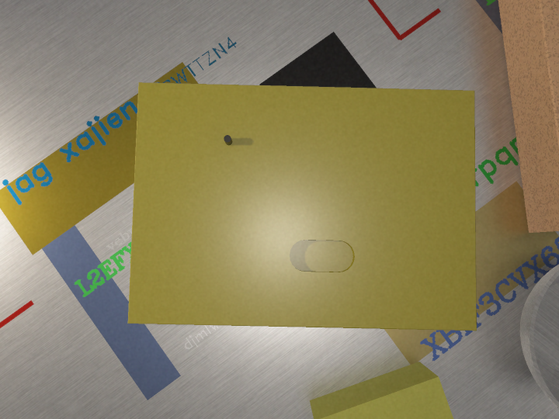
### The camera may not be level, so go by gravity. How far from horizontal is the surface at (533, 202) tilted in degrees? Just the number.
90

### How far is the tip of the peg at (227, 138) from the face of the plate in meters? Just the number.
0.009

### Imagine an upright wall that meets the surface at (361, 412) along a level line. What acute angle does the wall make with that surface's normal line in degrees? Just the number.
0

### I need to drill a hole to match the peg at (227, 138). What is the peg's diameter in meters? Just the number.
0.004

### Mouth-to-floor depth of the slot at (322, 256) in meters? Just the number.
0.006

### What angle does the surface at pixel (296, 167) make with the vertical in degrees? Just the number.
90

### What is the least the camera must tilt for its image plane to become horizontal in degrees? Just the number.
4

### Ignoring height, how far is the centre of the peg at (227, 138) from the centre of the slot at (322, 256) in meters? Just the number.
0.088

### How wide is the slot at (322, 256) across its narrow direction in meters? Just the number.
0.019

